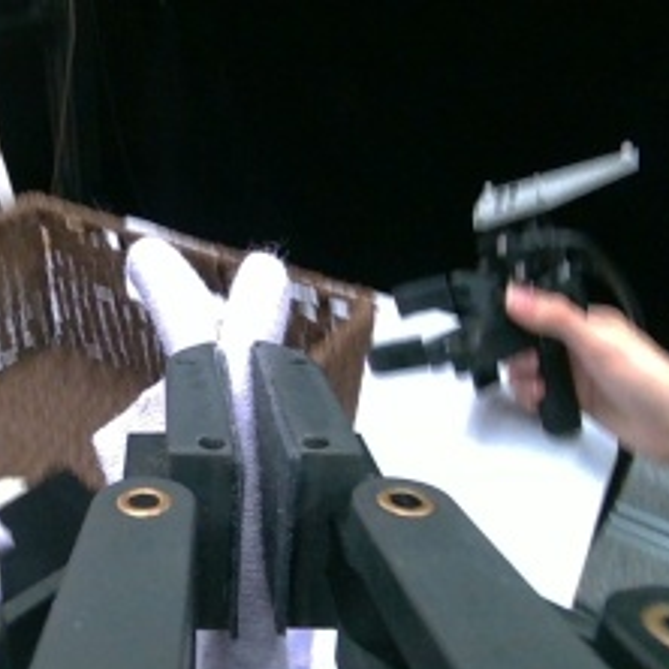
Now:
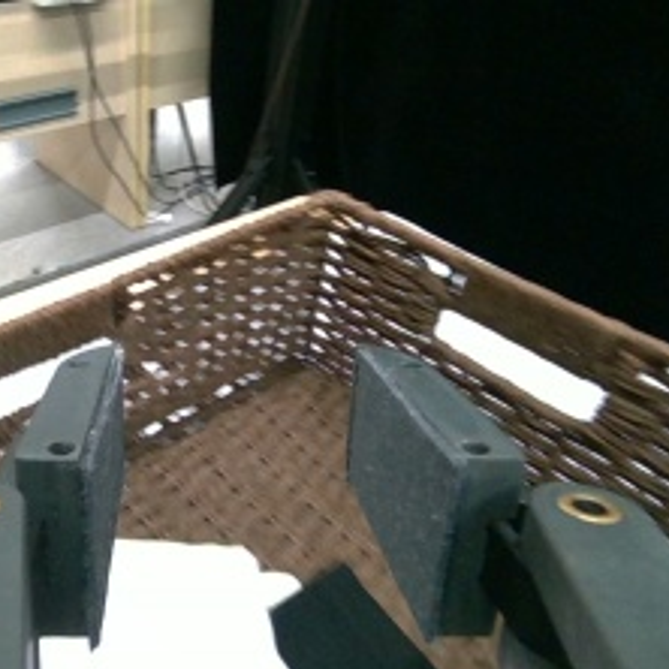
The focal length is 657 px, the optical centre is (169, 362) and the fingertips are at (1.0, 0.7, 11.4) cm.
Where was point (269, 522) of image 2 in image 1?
[17, 458]
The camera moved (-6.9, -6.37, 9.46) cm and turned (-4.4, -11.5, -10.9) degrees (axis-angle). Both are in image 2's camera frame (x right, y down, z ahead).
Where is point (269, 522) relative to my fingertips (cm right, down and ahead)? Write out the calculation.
Same point in image 1: (17, 458)
Lens distortion: small
With the camera's turn undone = (17, 458) rotated by (4.4, 11.5, 10.9) degrees = (141, 388)
Disparity in y = 388 - 522 = -134 px
Pixels from centre = 388 - 362 = 26 px
Depth = (focal length * move down - pixels from centre * move ahead) / disparity = (657 * (-6.37) - 26 * 9.46) / (-134) = (-4185.09 - 245.96) / (-134) = -4431.05 / (-134) = 33.1 cm
Right of the camera = (x - centre x) * depth / focal length = (269 - 169) * 33.1 / 657 = 5.0 cm
Down from the camera = (y - centre y) * depth / focal length = (522 - 362) * 33.1 / 657 = 8.1 cm
Offset = (right, down, depth) - fingertips = (5.0, 8.1, 33.1) - (1.0, 0.7, 11.4) = (4.0, 7.4, 21.7) cm
Between the fingers? no
